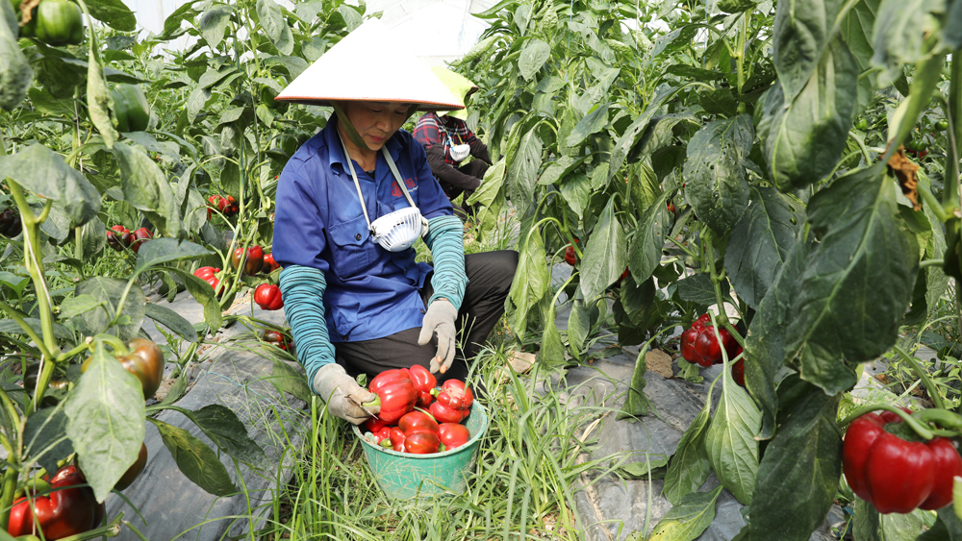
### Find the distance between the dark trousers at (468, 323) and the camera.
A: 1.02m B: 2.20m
B: 2.20m

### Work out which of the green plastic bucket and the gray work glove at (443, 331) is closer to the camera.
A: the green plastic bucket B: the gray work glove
A: the green plastic bucket

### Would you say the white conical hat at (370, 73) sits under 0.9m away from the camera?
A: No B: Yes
A: No

